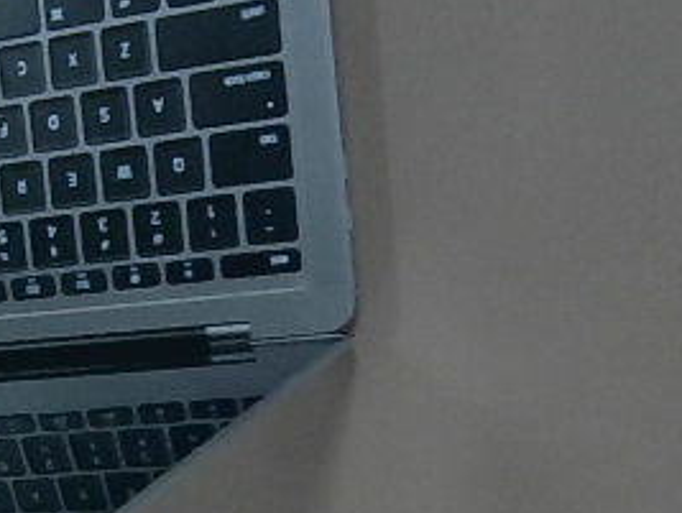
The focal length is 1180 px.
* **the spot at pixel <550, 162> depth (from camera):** 34 cm
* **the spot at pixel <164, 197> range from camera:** 37 cm
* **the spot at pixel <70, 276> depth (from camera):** 38 cm
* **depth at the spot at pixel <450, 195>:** 35 cm
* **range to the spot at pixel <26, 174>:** 39 cm
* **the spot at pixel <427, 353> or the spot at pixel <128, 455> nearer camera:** the spot at pixel <128, 455>
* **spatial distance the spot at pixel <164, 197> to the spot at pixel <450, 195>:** 9 cm
